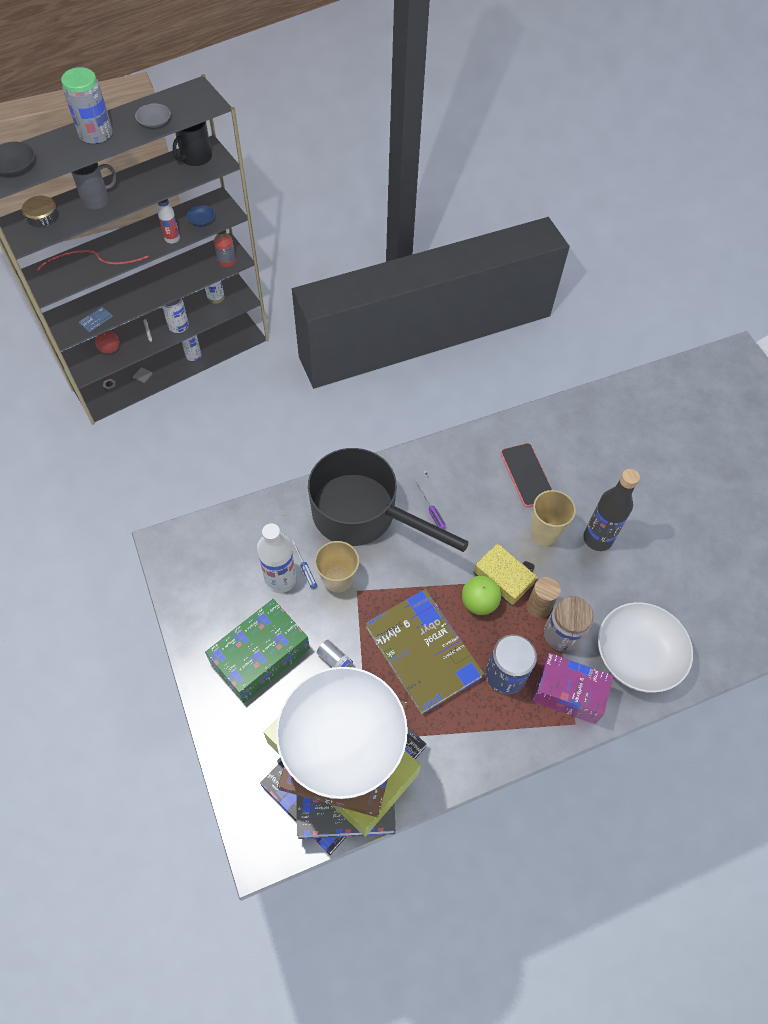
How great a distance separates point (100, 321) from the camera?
8.045ft

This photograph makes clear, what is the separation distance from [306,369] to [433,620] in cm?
146.6

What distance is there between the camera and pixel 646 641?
1544 millimetres

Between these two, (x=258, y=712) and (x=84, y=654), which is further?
(x=84, y=654)

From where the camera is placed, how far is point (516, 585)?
1.55 m

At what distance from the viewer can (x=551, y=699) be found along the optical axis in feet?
4.74

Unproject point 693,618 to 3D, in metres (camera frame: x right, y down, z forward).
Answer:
(0.583, 0.201, 1.573)

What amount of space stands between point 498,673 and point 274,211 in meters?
2.37

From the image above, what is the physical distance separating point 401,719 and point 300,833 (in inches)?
10.35

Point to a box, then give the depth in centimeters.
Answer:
[573,688], 143.7 centimeters

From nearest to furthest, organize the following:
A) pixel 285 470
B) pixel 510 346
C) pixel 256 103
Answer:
pixel 285 470, pixel 510 346, pixel 256 103

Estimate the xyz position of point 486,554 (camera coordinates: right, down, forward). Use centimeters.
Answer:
(19.4, 8.1, 158.4)

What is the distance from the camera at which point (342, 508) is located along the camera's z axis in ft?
5.48

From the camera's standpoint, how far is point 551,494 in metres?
1.59

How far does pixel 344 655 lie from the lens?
4.899ft

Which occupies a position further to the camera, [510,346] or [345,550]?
[510,346]

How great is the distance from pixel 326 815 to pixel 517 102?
10.599ft

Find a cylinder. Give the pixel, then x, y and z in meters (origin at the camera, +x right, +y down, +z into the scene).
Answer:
[543, 597], at (0.286, 0.153, 1.495)

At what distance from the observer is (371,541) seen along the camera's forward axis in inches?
64.39
